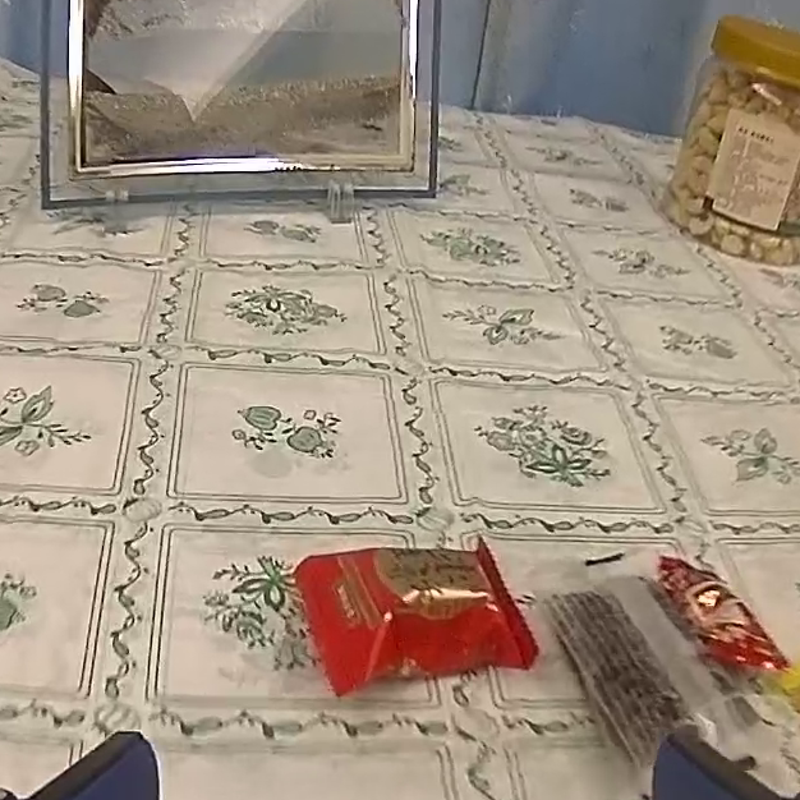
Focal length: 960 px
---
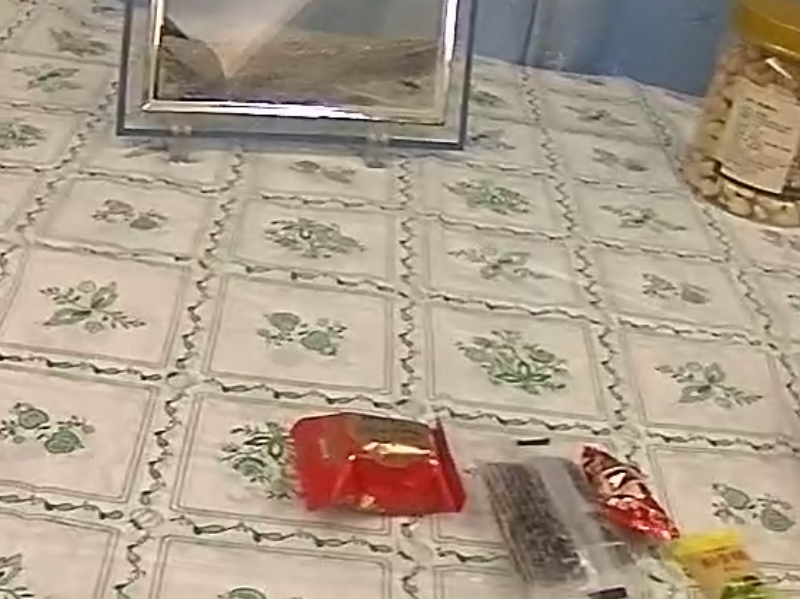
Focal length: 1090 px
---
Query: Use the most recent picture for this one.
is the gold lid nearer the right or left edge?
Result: Right.
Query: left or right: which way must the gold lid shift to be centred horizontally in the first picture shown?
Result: Left.
